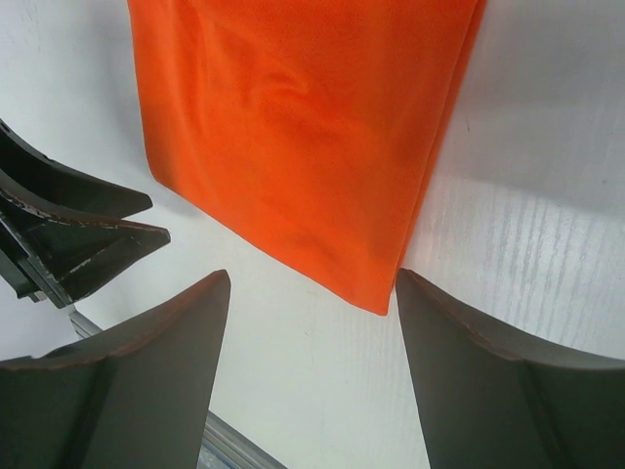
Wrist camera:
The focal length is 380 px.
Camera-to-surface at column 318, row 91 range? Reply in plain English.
0.195m or so.

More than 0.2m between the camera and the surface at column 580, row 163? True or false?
False.

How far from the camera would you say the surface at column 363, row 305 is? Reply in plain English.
Somewhere near 0.241m.

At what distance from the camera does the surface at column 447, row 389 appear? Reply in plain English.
Maybe 0.094m.

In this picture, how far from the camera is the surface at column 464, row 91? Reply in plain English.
About 0.170m from the camera.

